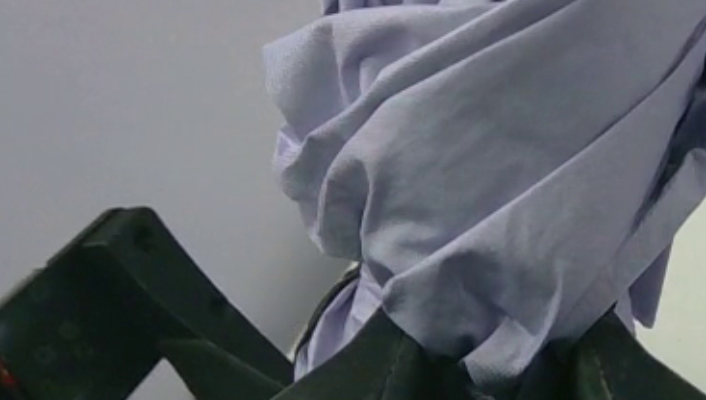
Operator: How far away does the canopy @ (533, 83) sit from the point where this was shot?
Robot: Roughly 9.7 cm
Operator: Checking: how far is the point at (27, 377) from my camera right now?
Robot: Roughly 26.0 cm
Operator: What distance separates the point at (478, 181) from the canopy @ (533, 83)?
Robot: Roughly 1.4 cm
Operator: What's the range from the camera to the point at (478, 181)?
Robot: Roughly 10.2 cm
